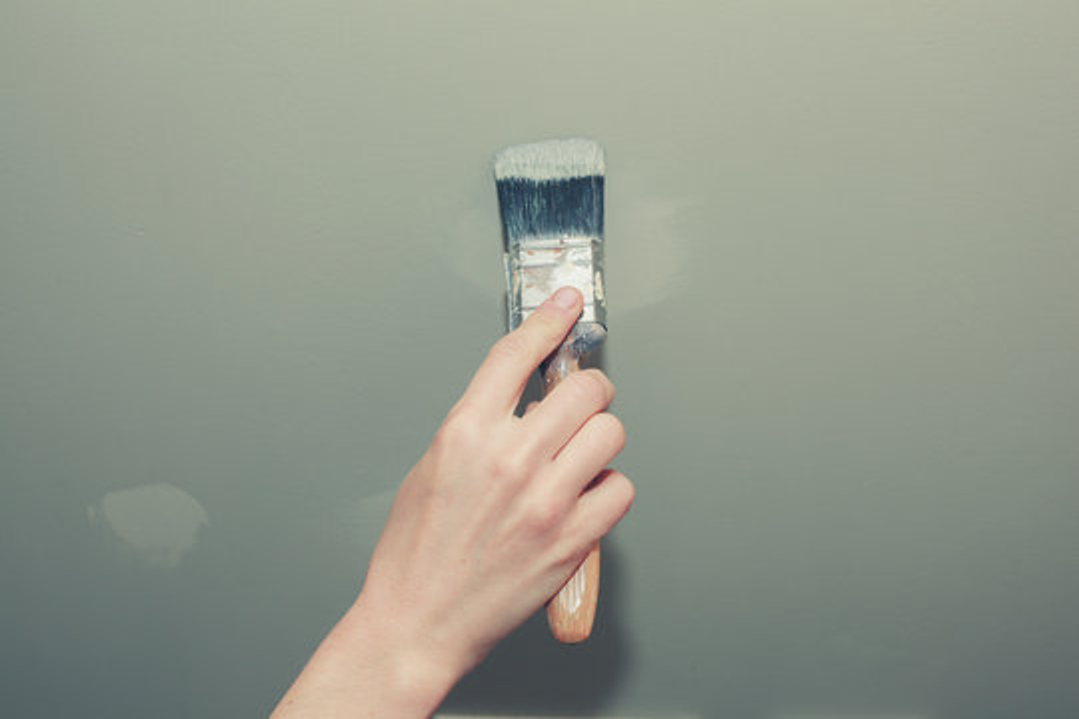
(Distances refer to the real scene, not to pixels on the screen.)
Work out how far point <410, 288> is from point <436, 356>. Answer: 0.040 m
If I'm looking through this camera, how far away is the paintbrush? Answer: 0.411 m
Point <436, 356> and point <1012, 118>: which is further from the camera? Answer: point <436, 356>
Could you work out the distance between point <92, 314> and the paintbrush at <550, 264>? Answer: 0.263 m
